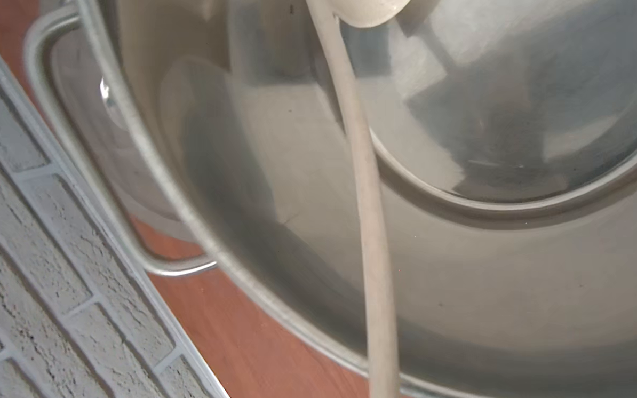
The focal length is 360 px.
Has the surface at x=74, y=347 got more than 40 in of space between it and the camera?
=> no
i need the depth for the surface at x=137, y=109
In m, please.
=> 0.141 m
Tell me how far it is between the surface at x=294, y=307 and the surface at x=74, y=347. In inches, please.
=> 16.5 in
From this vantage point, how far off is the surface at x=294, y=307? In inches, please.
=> 5.6 in
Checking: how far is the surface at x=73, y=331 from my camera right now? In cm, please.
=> 45.6 cm
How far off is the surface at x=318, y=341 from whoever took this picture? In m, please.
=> 0.135 m
